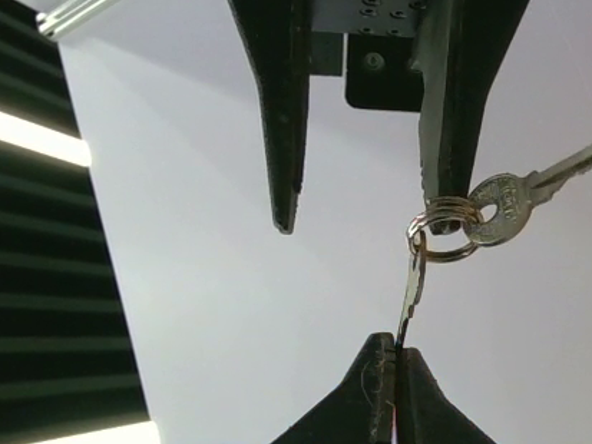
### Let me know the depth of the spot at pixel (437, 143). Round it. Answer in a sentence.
I'd say 0.13 m.

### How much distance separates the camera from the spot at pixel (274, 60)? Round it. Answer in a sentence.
I'd estimate 0.13 m.

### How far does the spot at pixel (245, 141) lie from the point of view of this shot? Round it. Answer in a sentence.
It's 0.86 m away.

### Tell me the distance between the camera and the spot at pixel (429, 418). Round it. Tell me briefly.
0.09 m.

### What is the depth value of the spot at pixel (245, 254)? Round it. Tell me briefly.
0.83 m from the camera.

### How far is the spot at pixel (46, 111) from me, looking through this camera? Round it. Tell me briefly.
Somewhere near 3.06 m.

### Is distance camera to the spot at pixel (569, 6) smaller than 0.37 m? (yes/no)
No.

